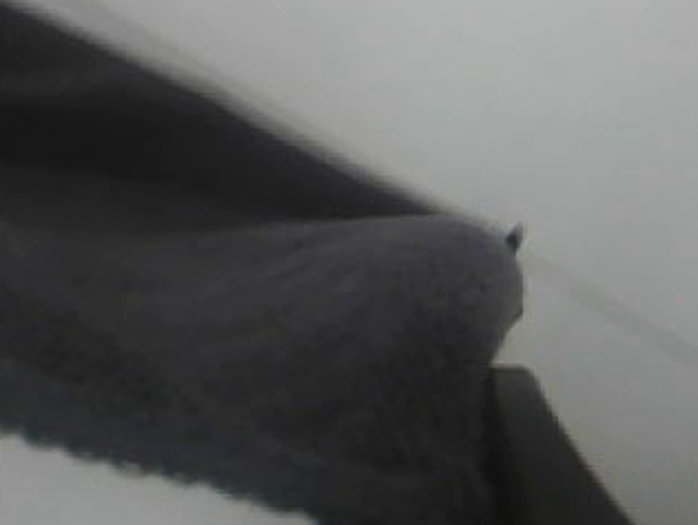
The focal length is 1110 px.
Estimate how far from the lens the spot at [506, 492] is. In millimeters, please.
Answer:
The camera is 93 mm from the spot at [506, 492].
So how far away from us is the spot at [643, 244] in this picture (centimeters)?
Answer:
It's about 41.1 cm away.
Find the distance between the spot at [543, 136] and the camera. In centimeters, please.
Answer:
It's about 41.4 cm away.
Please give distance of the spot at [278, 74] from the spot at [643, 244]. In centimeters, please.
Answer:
That's roughly 15.0 cm.
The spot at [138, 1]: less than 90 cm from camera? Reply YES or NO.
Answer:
YES
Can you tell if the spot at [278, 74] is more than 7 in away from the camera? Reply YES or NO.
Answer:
YES
